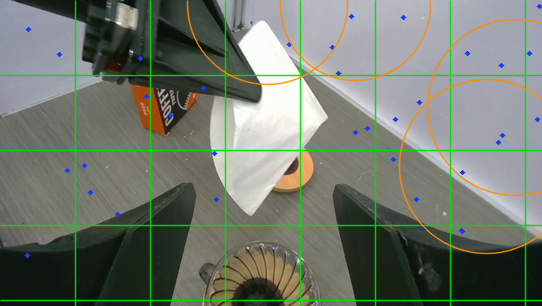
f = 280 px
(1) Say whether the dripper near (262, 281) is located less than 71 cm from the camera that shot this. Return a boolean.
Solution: true
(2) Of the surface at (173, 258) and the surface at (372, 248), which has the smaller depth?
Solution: the surface at (372, 248)
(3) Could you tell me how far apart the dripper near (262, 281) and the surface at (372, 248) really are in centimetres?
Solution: 25.1 cm
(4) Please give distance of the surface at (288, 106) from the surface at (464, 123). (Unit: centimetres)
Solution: 53.1 cm
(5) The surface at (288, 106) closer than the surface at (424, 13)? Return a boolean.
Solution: true
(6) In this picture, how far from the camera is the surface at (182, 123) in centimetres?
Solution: 57.5 cm
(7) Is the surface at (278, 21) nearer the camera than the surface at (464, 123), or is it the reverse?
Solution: the surface at (464, 123)
